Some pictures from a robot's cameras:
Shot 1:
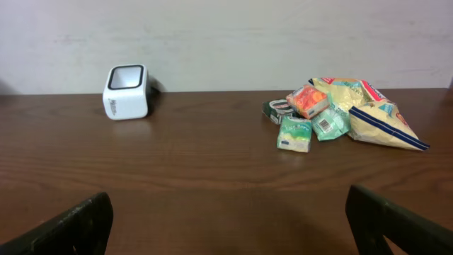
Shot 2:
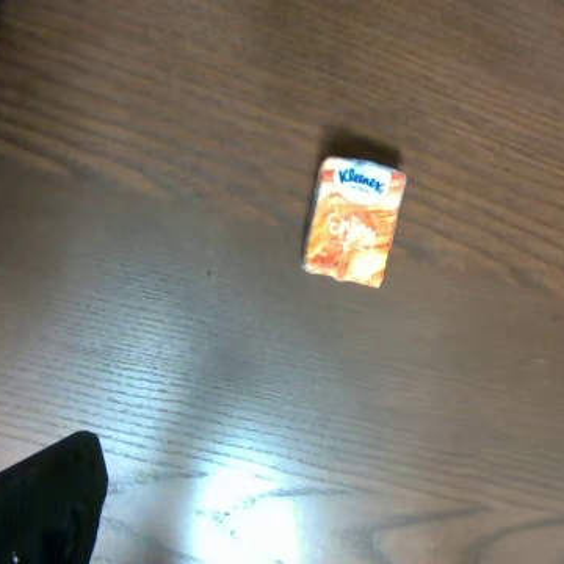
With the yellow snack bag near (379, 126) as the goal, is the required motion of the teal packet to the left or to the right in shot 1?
right
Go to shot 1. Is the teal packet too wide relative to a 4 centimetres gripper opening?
yes
